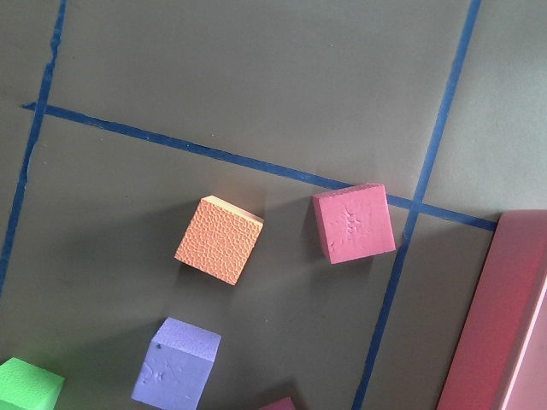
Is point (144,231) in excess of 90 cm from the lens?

No.

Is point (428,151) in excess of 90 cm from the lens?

No.

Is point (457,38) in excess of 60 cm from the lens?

No.

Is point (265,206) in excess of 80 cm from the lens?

No.

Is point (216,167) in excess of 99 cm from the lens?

No.

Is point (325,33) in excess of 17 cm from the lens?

Yes.

